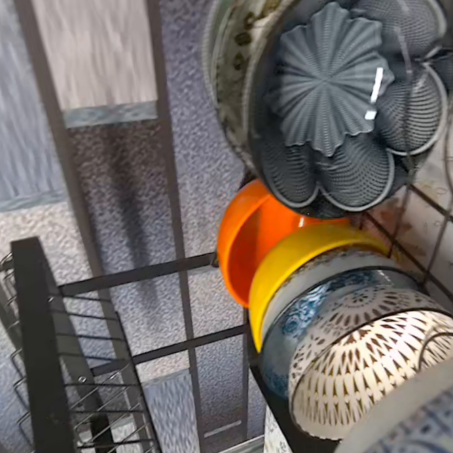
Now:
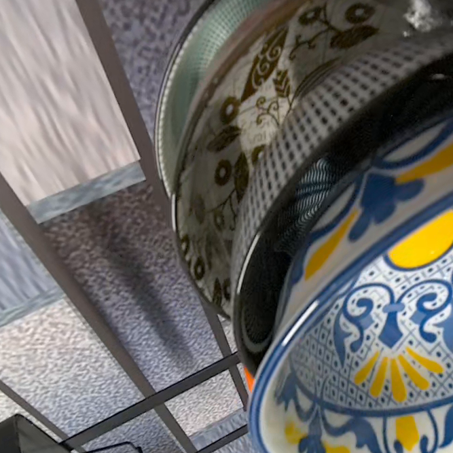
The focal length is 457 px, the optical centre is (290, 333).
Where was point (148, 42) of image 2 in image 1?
[183, 14]
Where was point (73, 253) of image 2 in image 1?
[85, 163]
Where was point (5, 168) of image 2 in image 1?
[56, 74]
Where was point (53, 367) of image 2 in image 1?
hidden
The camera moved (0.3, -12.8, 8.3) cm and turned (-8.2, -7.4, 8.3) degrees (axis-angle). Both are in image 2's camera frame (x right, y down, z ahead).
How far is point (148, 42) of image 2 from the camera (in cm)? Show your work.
In image 1: (183, 14)
Lens distortion: small, but non-square pixels can throw off triangulation
Estimated depth ≈ 27.2 cm
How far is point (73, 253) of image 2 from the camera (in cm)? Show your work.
In image 1: (85, 163)
Lens distortion: small, but non-square pixels can throw off triangulation
Estimated depth ≈ 34.3 cm
